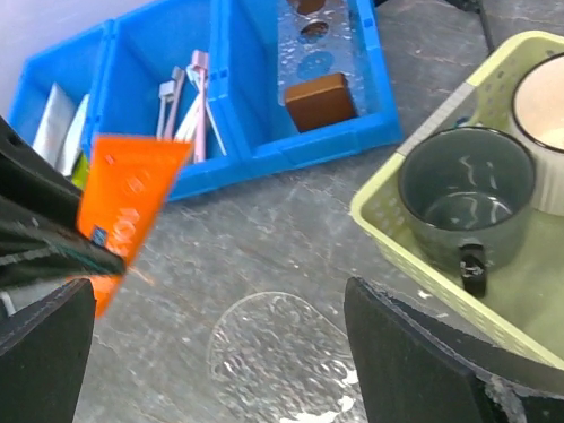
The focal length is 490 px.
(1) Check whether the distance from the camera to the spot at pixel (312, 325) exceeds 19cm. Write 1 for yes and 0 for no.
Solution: 1
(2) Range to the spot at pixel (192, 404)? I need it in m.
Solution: About 0.438m.
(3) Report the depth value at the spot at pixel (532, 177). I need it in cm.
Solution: The depth is 34.5cm.
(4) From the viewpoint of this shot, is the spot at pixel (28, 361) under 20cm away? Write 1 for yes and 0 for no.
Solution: 1
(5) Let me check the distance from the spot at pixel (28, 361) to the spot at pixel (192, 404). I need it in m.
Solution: About 0.379m apart.
